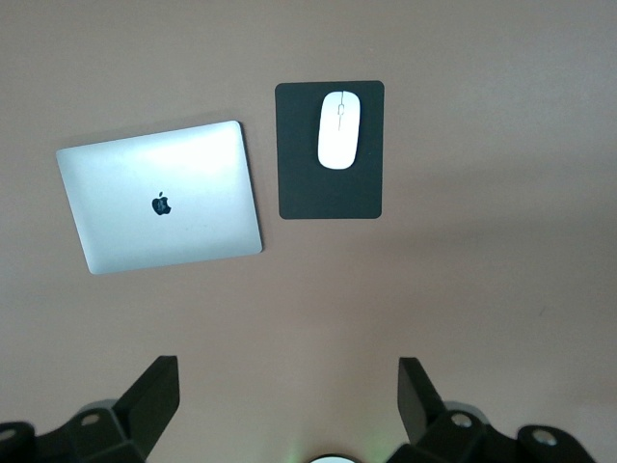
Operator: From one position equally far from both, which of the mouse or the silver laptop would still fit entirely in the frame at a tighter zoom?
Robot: the mouse
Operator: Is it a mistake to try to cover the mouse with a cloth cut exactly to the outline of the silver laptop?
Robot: no
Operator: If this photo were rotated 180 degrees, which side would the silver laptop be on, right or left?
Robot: right
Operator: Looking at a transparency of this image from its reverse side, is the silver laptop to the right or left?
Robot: right
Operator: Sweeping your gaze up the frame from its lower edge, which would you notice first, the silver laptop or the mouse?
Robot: the silver laptop
